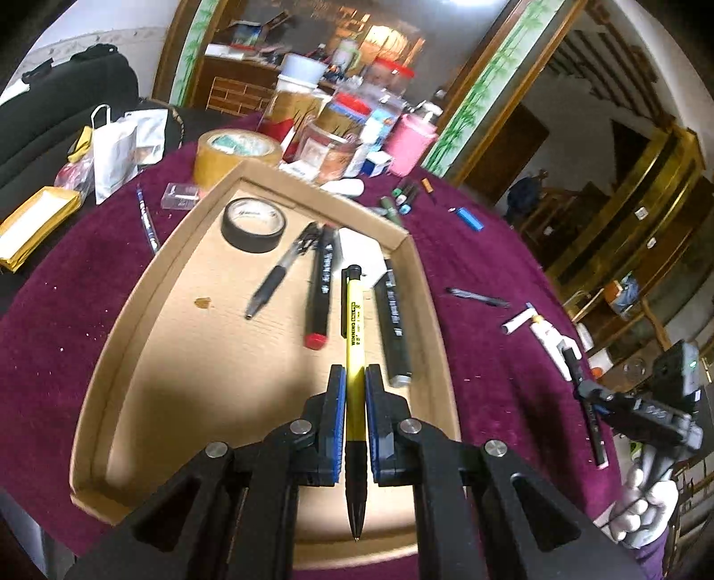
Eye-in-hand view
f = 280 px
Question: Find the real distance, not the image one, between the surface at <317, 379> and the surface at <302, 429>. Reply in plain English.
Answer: It's about 105 millimeters.

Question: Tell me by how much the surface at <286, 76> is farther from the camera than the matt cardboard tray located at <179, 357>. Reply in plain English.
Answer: The gap is 189 millimeters.

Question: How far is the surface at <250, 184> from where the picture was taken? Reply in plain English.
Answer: It's roughly 263 millimeters from the lens.

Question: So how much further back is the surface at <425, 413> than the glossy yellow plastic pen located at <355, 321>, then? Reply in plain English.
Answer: Roughly 49 millimeters farther from the camera.

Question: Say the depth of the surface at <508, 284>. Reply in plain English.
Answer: 474 millimeters.

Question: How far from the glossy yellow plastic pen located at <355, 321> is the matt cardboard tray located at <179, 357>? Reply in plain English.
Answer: Somewhere around 109 millimeters.

